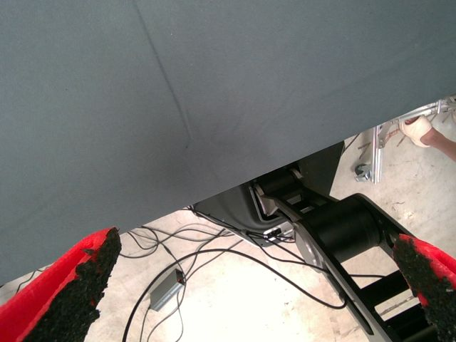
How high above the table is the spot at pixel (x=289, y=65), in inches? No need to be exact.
about 0 inches
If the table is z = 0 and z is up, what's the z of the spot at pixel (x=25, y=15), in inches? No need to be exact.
about 0 inches
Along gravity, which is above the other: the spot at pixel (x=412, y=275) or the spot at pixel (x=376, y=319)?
the spot at pixel (x=412, y=275)
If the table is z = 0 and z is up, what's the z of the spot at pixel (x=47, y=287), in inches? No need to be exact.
about 8 inches
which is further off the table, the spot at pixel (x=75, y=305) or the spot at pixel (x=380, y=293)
the spot at pixel (x=75, y=305)
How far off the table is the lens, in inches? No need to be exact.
about 11 inches
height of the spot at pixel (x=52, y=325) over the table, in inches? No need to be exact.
about 9 inches
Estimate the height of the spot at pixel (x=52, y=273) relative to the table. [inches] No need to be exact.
about 8 inches
